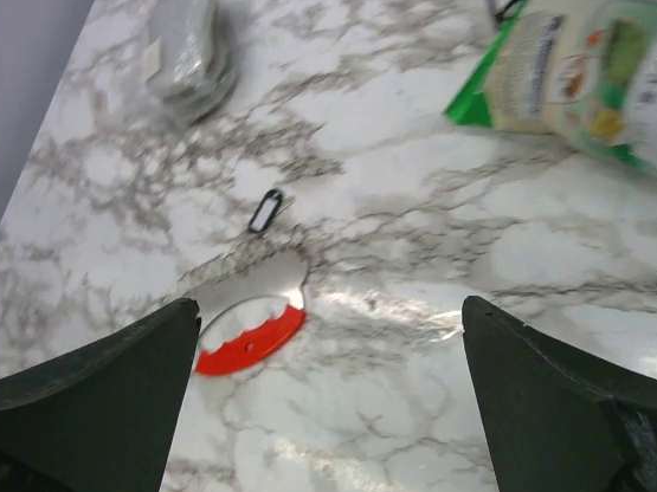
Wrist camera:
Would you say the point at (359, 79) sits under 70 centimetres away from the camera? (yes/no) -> yes
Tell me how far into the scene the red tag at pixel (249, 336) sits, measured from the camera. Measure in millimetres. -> 393 millimetres from the camera.
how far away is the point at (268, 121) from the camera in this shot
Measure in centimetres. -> Maybe 46.1 centimetres.
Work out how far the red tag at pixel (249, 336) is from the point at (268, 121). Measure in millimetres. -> approx 210 millimetres
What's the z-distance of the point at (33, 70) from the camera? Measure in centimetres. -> 71.6 centimetres or so.
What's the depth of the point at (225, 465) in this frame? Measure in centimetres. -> The point at (225, 465) sits about 37.5 centimetres away.
